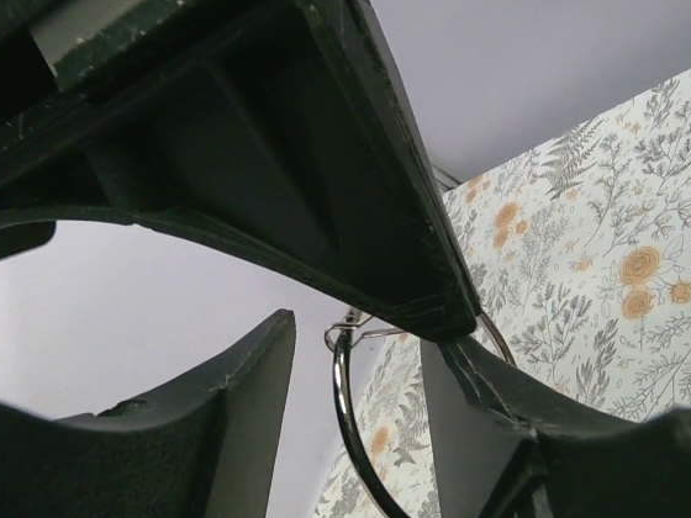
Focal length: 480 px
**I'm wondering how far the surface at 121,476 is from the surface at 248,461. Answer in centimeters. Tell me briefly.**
approx 4.5 centimeters

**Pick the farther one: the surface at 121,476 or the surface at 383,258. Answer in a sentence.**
The surface at 383,258 is more distant.

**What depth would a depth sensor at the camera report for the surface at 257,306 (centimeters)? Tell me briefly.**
Close to 78.2 centimeters.

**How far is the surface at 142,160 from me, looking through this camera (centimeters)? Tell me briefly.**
Somewhere near 11.0 centimeters.

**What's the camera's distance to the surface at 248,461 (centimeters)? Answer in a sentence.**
Its depth is about 9.2 centimeters.

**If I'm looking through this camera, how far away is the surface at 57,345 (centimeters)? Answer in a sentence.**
The camera is 66.5 centimeters from the surface at 57,345.

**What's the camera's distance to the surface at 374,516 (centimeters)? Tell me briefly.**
About 58.6 centimeters.

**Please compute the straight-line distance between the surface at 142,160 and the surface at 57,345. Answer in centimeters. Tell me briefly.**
66.9 centimeters

